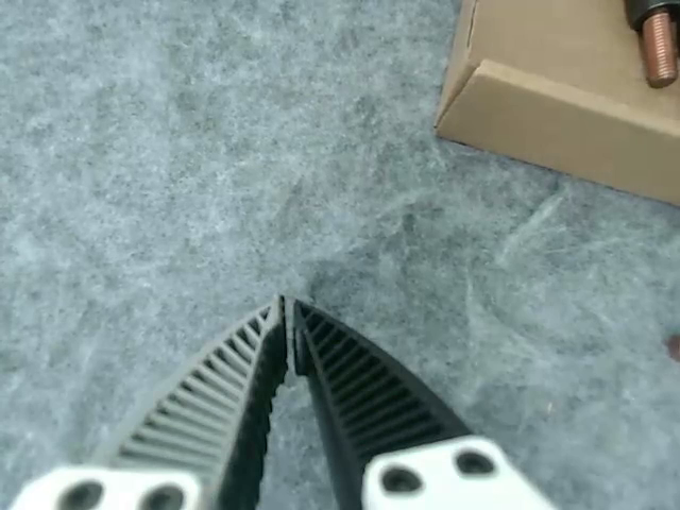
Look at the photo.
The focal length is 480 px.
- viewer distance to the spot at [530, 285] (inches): 6.5
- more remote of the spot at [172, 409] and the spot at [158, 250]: spot at [158, 250]
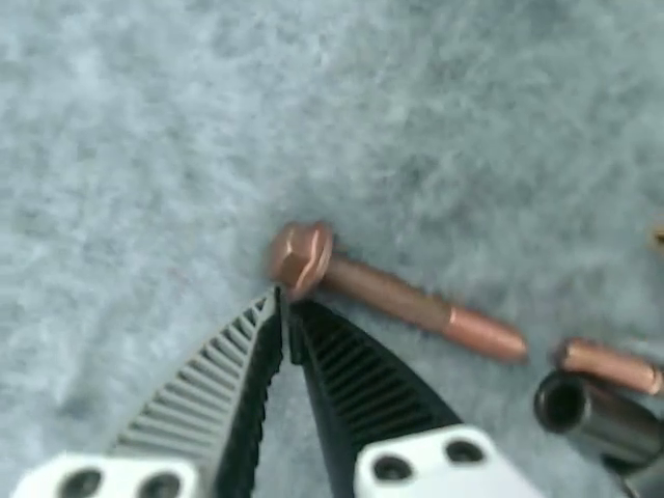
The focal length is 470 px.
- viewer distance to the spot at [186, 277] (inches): 4.5
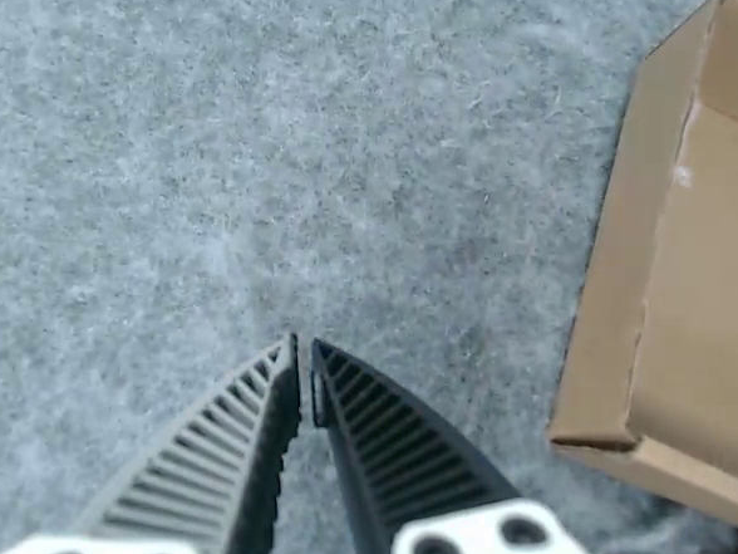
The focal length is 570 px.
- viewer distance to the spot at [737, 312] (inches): 7.7
